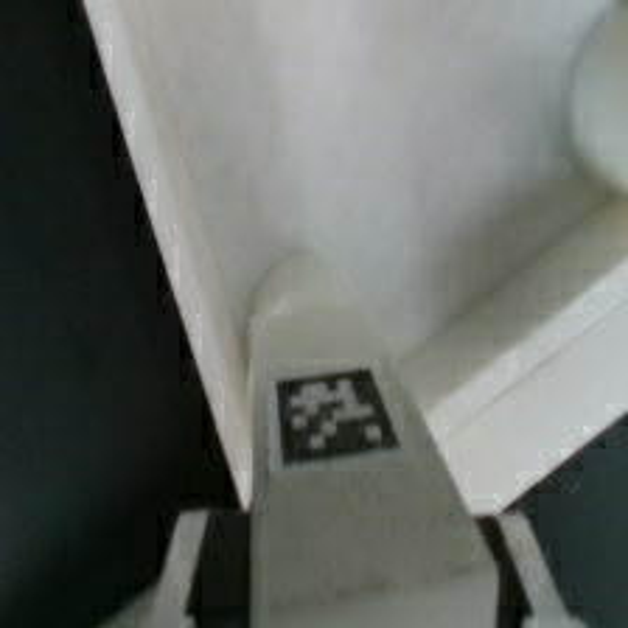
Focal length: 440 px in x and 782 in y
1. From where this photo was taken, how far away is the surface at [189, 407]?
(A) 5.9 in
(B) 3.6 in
(A)
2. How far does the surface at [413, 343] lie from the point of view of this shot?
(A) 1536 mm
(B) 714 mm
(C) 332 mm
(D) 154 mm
(D)
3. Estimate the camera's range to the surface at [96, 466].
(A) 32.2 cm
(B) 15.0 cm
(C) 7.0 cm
(B)
